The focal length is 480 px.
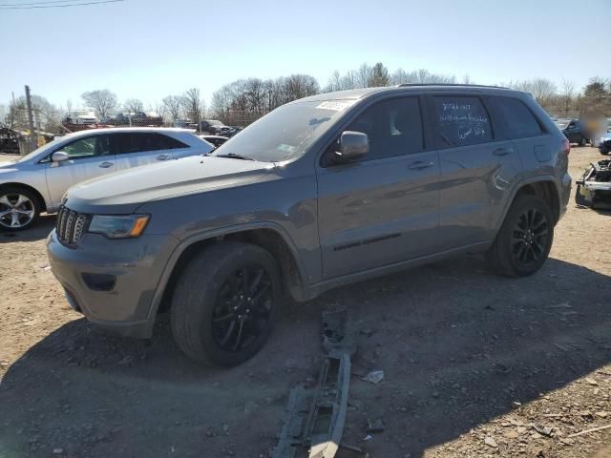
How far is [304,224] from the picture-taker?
3381mm

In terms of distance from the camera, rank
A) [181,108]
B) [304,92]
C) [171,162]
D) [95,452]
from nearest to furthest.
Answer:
[95,452] → [171,162] → [181,108] → [304,92]

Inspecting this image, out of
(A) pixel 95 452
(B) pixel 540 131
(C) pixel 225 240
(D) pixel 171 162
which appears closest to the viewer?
(A) pixel 95 452

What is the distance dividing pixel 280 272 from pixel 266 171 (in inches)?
30.3

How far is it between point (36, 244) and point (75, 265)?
14.5ft

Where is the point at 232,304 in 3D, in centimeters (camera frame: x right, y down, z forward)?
(-49, 51, 323)

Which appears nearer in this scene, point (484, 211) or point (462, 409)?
point (462, 409)

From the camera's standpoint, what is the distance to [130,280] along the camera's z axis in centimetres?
286

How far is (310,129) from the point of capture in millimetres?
3742

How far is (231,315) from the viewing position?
3.23 meters

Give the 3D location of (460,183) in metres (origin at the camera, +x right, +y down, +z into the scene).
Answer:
(1.37, -0.40, 4.24)

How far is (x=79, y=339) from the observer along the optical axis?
3.74 metres

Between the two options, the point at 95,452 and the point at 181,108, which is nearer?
the point at 95,452

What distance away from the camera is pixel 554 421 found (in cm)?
274

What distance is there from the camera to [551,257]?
19.0 ft

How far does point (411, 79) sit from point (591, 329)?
146ft

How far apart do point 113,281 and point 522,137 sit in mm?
4032

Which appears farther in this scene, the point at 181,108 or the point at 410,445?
the point at 181,108

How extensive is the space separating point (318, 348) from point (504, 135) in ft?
9.21

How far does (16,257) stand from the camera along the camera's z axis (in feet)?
19.9

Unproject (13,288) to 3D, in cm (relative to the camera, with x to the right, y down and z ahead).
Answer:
(-297, 61, 489)

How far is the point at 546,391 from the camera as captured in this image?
3025 mm

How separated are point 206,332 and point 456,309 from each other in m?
2.29
